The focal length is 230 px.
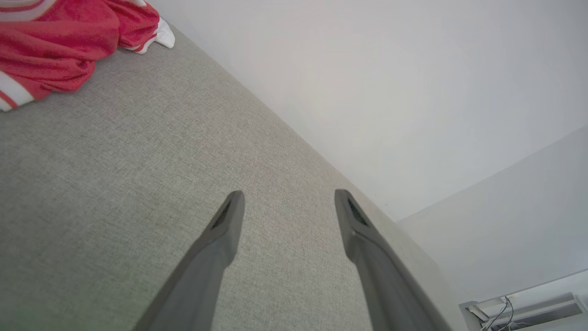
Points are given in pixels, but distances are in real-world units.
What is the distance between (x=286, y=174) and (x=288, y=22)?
35.2cm

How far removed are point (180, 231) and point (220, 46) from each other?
1.520 feet

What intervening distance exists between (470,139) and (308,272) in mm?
632

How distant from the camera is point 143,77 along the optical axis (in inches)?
8.93

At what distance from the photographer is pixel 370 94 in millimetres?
548

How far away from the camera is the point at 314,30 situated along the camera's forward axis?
0.471 meters

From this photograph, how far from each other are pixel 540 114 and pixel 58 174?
90.7cm

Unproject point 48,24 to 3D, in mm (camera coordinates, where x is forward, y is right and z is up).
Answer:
(142, -167, 91)

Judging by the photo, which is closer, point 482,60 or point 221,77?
point 221,77

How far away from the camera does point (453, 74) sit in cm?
50.9

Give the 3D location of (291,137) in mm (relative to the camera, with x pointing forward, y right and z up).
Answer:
(363, -1, 33)

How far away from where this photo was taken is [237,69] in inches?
20.91

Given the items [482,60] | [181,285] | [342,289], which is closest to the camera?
[181,285]

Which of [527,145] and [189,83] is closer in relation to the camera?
[189,83]

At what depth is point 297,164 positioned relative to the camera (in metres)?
0.317

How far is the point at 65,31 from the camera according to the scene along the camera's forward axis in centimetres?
15.0

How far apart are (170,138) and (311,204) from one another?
0.172m

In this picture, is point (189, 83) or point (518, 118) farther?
point (518, 118)

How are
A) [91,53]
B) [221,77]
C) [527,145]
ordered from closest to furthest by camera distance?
[91,53], [221,77], [527,145]

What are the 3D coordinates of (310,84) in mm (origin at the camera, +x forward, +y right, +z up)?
(542, 44, 178)

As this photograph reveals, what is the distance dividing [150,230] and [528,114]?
0.833 m

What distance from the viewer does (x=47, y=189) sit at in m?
0.127

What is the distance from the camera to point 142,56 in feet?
0.805
